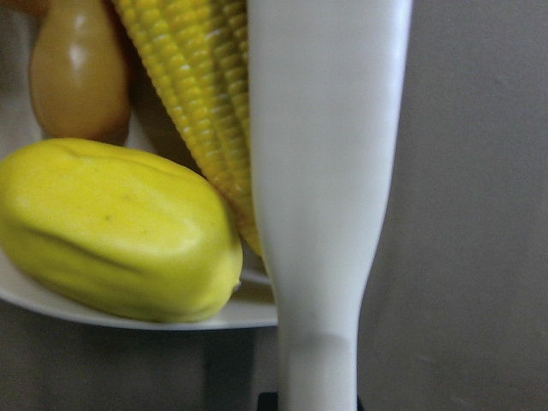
Locate the corn with one point.
[188, 86]

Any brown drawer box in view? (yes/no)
No

